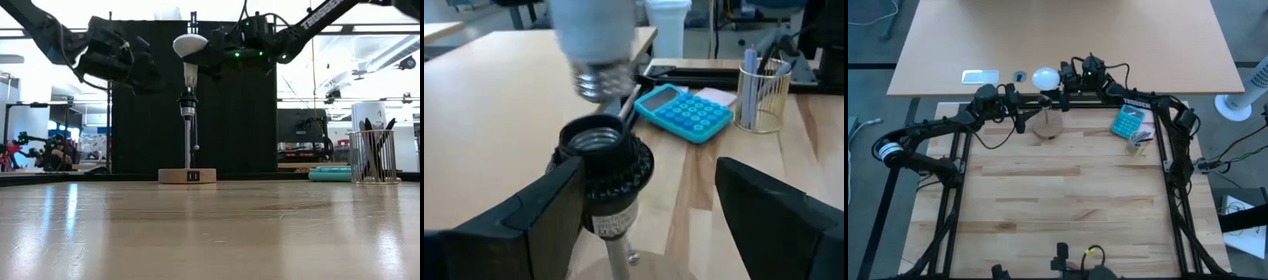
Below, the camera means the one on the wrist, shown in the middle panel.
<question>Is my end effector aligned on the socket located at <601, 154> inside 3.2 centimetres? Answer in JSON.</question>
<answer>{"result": true}</answer>
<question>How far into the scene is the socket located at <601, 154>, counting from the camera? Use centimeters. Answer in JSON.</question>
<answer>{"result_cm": 12.7}</answer>
